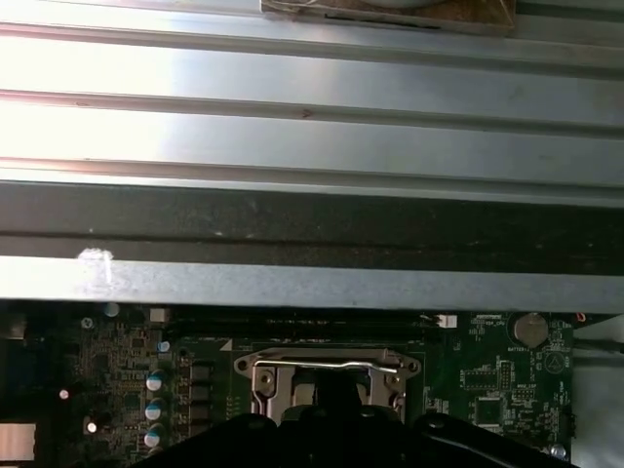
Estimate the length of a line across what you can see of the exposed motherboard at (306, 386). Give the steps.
Real size ≈ 29.2 cm
Edge pixels: (40, 386), (570, 386)
Size in pixels = 570 - 40 = 530 px
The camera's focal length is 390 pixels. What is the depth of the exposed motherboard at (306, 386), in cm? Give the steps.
Depth = focal length * real size / size in pixels = 390 * 29.2 / 530 = 21.5 cm
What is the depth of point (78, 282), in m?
0.06
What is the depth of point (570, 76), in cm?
25.2
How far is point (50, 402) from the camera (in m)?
0.19
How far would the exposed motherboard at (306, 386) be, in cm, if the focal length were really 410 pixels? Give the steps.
Depth = focal length * real size / size in pixels = 410 * 29.2 / 530 = 22.6 cm
